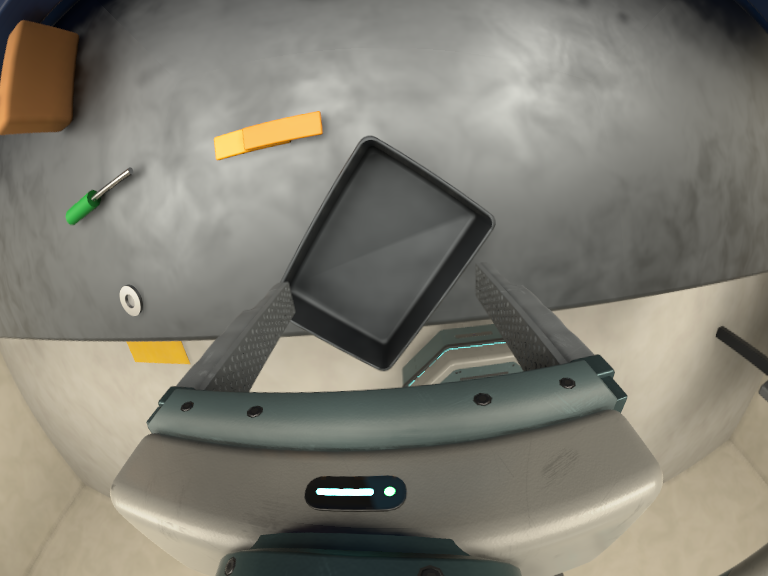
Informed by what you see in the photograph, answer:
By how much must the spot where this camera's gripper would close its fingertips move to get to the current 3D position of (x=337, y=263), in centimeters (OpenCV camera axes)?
(-3.8, -2.1, 4.7)

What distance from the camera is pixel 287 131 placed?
212 millimetres

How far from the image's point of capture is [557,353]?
0.318ft

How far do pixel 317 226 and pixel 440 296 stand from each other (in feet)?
0.346

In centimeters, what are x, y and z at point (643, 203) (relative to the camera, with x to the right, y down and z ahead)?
(27.2, -8.9, 23.1)

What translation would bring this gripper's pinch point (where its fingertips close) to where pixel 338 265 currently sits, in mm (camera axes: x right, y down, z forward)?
(-37, -19, 48)

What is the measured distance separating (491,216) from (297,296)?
0.174 metres

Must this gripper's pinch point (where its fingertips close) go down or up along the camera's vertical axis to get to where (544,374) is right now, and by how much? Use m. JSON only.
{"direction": "down", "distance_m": 0.023}

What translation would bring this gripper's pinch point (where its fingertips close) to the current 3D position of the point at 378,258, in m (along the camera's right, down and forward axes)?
(-0.003, -0.025, 0.045)

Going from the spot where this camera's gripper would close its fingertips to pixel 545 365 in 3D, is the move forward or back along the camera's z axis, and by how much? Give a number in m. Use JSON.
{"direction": "back", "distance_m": 0.106}

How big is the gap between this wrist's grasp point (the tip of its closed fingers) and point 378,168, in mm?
96

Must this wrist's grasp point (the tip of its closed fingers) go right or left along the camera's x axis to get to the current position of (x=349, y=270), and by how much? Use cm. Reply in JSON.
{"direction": "left", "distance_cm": 2.8}

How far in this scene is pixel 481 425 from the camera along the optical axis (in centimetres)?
6.1

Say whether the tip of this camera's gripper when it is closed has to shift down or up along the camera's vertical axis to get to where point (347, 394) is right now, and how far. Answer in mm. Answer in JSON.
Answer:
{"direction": "down", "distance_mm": 28}

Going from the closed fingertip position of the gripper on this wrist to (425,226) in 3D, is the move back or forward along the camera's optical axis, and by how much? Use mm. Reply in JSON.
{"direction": "forward", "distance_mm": 36}

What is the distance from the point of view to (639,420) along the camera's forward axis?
143.0 centimetres

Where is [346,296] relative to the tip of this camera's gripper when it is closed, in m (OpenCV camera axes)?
(-0.032, 0.007, 0.058)

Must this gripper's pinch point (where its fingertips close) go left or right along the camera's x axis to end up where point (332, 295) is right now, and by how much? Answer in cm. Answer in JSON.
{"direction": "left", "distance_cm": 4.4}

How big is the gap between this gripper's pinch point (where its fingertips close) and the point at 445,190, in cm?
9.2

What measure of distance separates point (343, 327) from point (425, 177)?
144 mm
